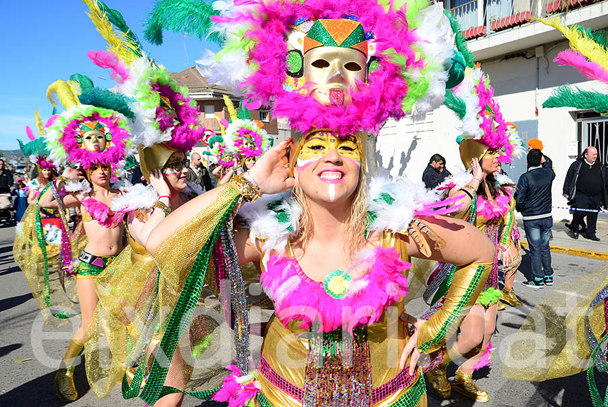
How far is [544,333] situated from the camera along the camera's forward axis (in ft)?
9.15

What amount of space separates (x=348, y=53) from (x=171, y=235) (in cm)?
100

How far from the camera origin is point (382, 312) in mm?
1791

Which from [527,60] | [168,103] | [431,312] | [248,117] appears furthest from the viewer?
[527,60]

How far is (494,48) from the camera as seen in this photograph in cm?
1162

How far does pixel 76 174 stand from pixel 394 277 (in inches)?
135

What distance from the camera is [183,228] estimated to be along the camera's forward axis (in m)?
1.67

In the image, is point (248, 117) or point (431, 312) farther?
point (248, 117)

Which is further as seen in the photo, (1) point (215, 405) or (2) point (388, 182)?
(1) point (215, 405)

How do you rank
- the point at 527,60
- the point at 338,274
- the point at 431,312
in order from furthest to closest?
the point at 527,60
the point at 431,312
the point at 338,274

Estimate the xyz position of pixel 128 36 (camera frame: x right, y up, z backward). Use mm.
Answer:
(-1115, 1059, -2795)

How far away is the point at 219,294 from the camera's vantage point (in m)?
1.94

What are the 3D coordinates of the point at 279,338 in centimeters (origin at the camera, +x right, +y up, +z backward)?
(-10, -57, -186)

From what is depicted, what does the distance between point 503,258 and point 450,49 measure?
3.34 m

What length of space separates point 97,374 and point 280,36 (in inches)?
104

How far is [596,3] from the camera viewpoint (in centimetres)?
939

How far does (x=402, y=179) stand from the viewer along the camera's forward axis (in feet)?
6.70

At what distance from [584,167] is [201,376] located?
873 cm

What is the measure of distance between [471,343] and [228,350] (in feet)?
5.77

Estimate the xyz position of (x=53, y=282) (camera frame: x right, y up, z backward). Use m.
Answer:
(-3.08, -0.97, -5.43)

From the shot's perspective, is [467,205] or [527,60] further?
[527,60]

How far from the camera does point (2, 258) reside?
9.27 metres

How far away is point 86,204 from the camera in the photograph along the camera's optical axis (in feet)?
12.6
